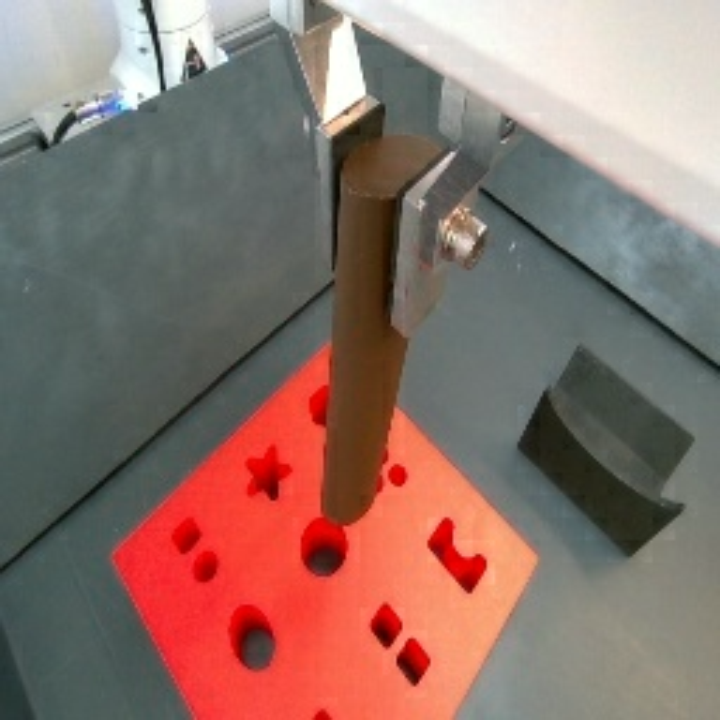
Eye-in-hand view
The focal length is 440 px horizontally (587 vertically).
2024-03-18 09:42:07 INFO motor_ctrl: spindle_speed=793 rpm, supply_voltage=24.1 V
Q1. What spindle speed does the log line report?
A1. 793 rpm

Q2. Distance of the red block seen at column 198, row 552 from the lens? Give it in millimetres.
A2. Approx. 329 mm.

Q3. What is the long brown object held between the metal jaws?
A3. A cylindrical rod or peg

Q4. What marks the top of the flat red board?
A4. It has cut-out holes in various shapes, including circles and a star.

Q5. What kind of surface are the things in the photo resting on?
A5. They are resting on a flat, dark grey surface.

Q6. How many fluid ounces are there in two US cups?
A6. Two US cups hold 16 US fluid ounces.

